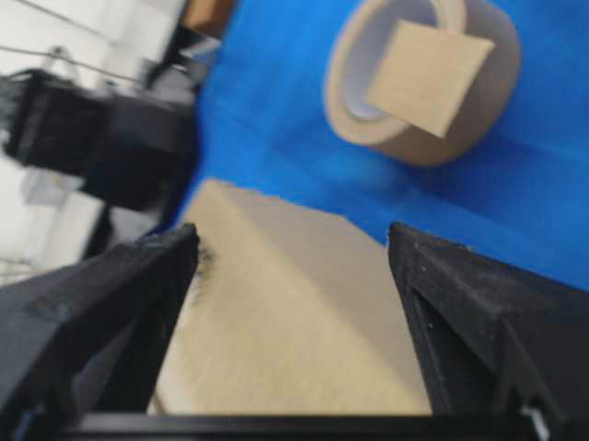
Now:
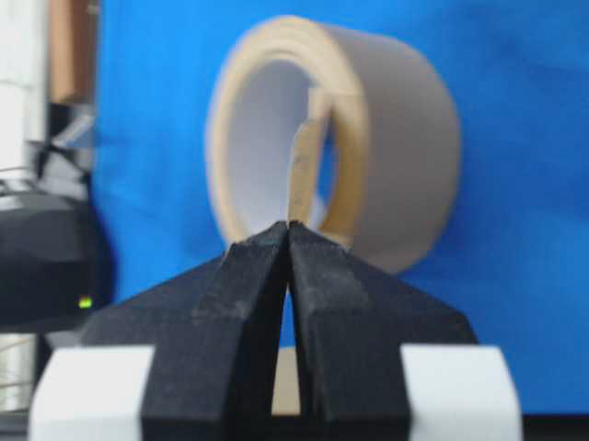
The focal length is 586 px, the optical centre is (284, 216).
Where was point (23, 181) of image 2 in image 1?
[133, 89]
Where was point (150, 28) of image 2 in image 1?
out of view
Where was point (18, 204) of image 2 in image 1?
[137, 93]
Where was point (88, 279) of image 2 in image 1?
[173, 167]
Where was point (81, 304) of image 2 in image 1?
[161, 187]
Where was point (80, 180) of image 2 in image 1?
[191, 90]
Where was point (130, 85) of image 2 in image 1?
[261, 22]
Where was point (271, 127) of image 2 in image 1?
[381, 54]
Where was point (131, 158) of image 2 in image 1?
[243, 78]
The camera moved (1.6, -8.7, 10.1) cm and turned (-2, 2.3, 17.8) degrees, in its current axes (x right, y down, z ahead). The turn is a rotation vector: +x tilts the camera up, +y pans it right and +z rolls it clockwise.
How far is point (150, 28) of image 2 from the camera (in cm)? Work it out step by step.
In image 1: out of view, so can't triangulate
Depth by eye ≈ 42.7 cm
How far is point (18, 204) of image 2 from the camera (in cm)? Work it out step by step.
In image 1: (137, 93)
Lens distortion: small
Corrected for the turn = (137, 93) rotated by (2, -2.3, -17.8) degrees = (77, 126)
Shift in y = 126 − 204 = -78 px
Pixels from centre = 126 − 216 = -90 px
Depth = (focal length × move down − pixels from centre × move ahead) / shift = (586 × (-8.7) − (-90) × 10.1) / (-78) = (-5098.2 − (-909)) / (-78) = -4189.2 / (-78) = 53.7 cm
